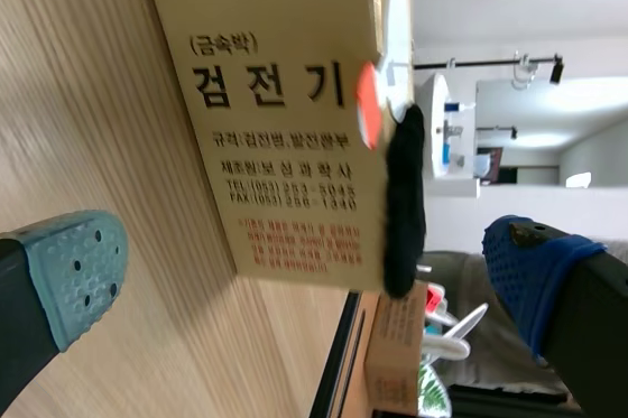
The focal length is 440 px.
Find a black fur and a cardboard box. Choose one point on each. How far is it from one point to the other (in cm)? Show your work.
Black fur: at (404, 157), depth ≈ 21.0 cm
Cardboard box: at (391, 361), depth ≈ 66.2 cm
Gap across the image ≈ 25.2 cm
Depth gap = 66.2 − 21.0 = 45.2 cm
Straight-line distance = √(gap across the image² + depth gap²) = √(25.2² + 45.2²) = 51.8 cm
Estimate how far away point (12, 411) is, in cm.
14.3
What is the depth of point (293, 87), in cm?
19.7
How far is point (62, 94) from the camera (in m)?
0.16
